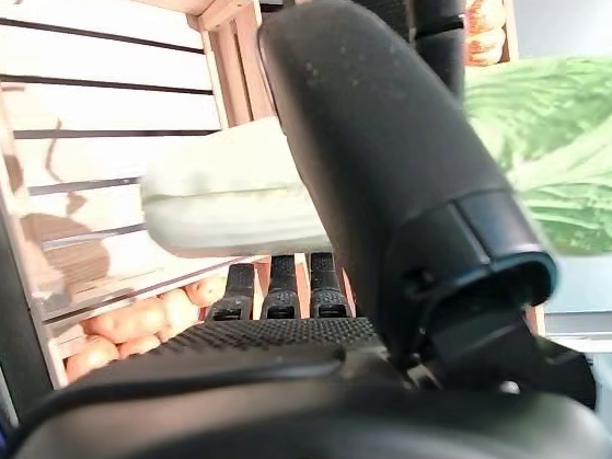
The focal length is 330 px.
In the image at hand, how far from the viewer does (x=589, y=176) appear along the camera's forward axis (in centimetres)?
14.1

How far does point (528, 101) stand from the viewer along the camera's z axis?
0.481 feet

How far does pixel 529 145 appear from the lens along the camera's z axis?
142mm

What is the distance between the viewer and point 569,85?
14.3 cm

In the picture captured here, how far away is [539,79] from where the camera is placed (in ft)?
0.49

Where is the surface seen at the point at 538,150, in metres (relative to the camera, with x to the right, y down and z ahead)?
(0.102, -0.035, 0.141)

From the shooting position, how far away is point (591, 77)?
0.14 metres

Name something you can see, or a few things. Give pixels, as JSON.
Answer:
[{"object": "stem", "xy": [223, 205]}]

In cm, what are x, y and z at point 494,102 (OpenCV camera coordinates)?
(8.9, -6.0, 15.3)

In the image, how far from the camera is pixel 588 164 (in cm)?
14.0

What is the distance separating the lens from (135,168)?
0.52 m
